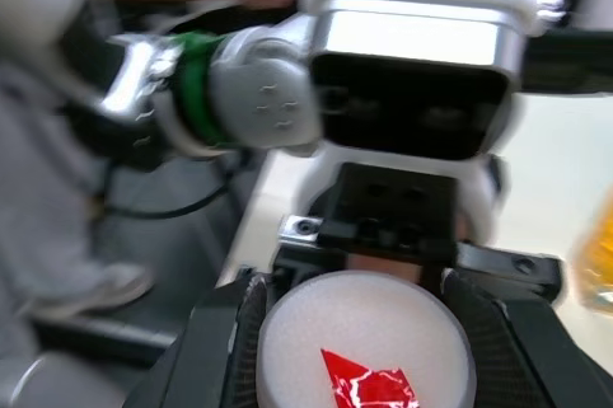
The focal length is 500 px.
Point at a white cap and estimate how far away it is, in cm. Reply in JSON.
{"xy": [365, 385], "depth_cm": 7.7}
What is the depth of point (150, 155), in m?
0.285
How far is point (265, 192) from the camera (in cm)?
39.6
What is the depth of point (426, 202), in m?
0.135
